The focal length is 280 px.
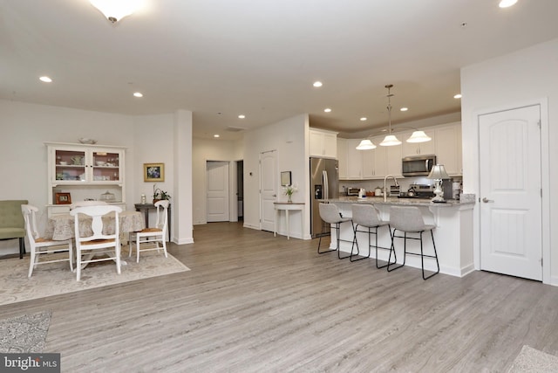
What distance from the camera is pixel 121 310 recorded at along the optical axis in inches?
104

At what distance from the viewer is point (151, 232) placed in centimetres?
444

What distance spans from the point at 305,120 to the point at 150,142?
137 inches

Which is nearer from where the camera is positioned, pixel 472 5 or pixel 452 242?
pixel 472 5

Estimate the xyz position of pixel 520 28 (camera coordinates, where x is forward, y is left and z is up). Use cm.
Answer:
(289, -249, 162)

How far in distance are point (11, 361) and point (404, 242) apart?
4222 mm

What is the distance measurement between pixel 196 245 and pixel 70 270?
6.88 ft

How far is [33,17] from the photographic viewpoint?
2621 mm

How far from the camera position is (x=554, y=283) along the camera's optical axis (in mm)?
3156

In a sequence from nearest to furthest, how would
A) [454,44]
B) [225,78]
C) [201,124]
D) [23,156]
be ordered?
[454,44]
[225,78]
[23,156]
[201,124]

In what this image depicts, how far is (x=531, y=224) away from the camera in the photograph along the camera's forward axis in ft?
11.0

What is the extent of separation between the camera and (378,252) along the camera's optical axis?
4.46 meters

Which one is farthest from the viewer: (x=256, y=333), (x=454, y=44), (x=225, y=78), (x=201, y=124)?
(x=201, y=124)

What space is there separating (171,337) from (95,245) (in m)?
2.11

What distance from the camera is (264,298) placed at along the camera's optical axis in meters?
2.90

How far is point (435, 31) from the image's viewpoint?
293 cm

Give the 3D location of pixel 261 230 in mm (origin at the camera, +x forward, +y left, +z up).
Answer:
(7508, 477, -1164)

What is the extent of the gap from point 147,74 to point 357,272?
4.01 meters

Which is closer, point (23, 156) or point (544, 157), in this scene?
point (544, 157)

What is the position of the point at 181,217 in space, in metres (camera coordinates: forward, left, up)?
(5.79, 2.00, -0.63)

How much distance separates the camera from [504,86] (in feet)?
11.5

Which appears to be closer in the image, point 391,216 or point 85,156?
point 391,216

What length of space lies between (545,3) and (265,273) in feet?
13.0
